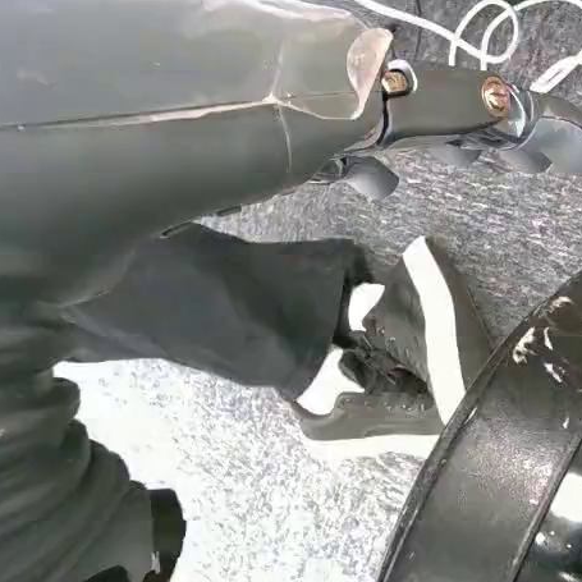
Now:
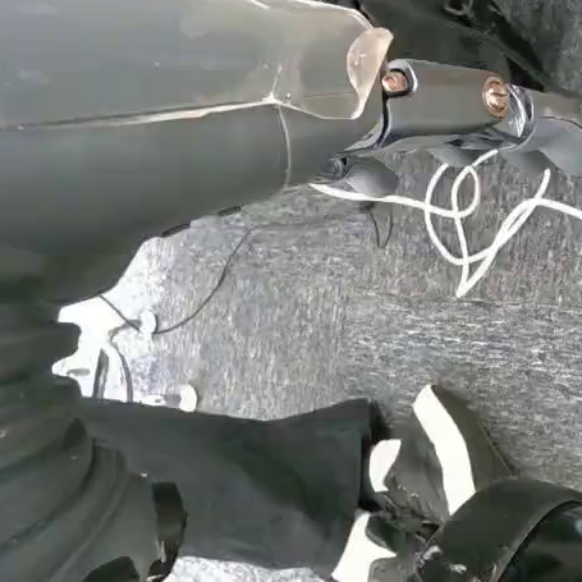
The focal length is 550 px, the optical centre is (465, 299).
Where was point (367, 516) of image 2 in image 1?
[341, 351]
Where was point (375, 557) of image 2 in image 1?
[343, 389]
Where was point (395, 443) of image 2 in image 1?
[378, 287]
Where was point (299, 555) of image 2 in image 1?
[270, 376]
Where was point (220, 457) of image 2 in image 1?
[200, 266]
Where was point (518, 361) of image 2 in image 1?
[517, 230]
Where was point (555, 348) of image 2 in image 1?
[558, 224]
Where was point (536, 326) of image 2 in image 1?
[543, 199]
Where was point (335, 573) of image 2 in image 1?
[301, 399]
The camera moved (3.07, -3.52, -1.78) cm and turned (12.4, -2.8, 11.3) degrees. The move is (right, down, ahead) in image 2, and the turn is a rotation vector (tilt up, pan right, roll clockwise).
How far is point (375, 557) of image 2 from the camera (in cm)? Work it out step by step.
Same point in image 1: (343, 389)
Lens distortion: small
Without the rotation = (343, 389) rotated by (-12.4, 2.8, -11.3) degrees = (397, 537)
Parallax in x = 397 - 375 = 22 px
Pixels from centre = 397 - 465 = -68 px
Depth = (focal length * move right - pixels from centre * move ahead) / parallax = (550 * 3.07 - (-68) * (-1.78)) / 22 = (1688.5 - 121.04) / 22 = 1567.46 / 22 = 71.2 cm
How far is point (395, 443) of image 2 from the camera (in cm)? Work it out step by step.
Same point in image 1: (378, 287)
Lens distortion: small
Without the rotation = (378, 287) rotated by (-12.4, 2.8, -11.3) degrees = (415, 421)
Parallax in y = 421 - 443 = -22 px
Pixels from centre = 421 - 299 = 122 px
Depth = (focal length * move down - pixels from centre * move ahead) / parallax = (550 * (-3.52) - 122 * (-1.78)) / (-22) = (-1936 - (-217.16)) / (-22) = -1718.84 / (-22) = 78.1 cm
